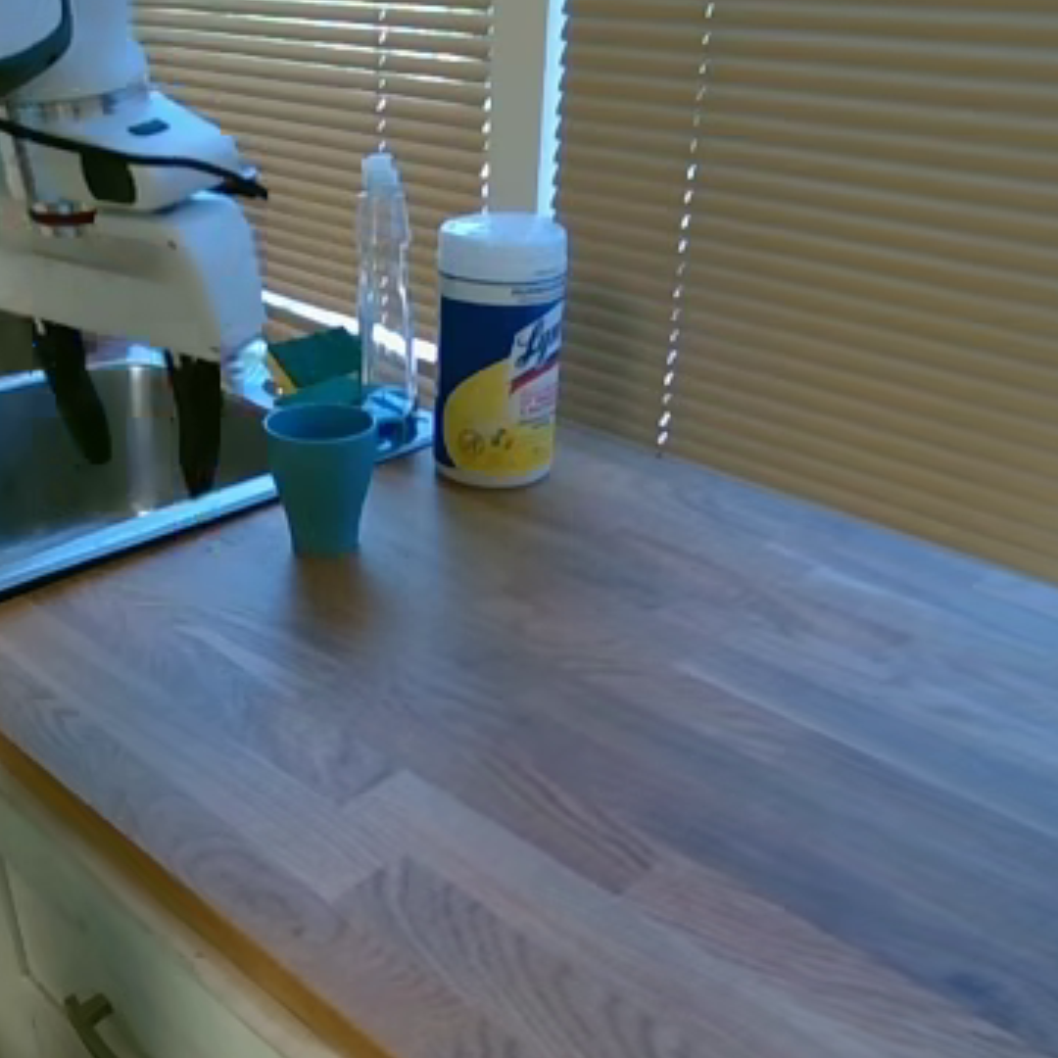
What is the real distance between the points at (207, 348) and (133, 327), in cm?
5.2
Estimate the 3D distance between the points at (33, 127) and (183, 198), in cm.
7.7
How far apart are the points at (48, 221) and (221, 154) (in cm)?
9.9
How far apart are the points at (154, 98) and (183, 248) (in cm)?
8.6
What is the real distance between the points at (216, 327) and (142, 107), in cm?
10.9
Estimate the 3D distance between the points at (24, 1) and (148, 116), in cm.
9.4
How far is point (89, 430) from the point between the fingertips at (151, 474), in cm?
4.7
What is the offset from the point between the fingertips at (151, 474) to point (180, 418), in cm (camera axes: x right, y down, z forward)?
3.0, -2.1, -6.1
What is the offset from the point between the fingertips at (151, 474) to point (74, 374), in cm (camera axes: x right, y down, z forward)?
-4.0, -5.6, -2.0
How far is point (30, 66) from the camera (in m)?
0.479
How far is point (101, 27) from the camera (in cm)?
52.5
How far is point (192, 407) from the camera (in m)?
0.623
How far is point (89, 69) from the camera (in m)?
0.528
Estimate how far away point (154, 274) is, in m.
0.575
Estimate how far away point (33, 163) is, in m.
0.545
